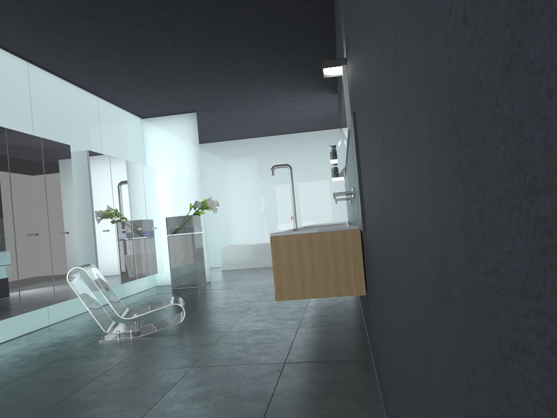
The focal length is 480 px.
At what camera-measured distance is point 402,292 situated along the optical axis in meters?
1.38

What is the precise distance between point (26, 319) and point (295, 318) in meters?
3.57

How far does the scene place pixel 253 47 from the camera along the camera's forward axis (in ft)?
23.3

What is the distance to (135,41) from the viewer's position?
6538 mm

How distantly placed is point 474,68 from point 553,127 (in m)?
0.20

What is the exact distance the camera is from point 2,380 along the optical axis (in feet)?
13.9

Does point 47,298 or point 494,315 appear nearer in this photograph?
point 494,315

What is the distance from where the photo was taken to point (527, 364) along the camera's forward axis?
432mm

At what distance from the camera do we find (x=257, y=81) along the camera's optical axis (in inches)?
349

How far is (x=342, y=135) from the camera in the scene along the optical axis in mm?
6597

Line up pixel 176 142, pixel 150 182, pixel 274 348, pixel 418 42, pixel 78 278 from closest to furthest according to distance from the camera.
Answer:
pixel 418 42, pixel 274 348, pixel 78 278, pixel 150 182, pixel 176 142

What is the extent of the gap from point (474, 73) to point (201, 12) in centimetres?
593

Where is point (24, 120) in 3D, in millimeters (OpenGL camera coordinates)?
(-3530, 1373, -6694)

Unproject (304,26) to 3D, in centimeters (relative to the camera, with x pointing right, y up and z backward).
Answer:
(36, 261, -653)

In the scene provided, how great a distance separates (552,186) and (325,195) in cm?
1384

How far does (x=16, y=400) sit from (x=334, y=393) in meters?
2.41

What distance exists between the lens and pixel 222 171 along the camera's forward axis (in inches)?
572

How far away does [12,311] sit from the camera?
5.55 m

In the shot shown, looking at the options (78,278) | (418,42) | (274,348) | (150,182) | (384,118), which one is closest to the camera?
(418,42)

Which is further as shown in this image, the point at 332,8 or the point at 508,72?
the point at 332,8

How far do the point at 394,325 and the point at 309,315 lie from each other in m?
4.27

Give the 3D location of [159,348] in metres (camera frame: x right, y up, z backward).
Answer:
(-1.21, -1.31, -4.90)

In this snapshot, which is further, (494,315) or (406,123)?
(406,123)
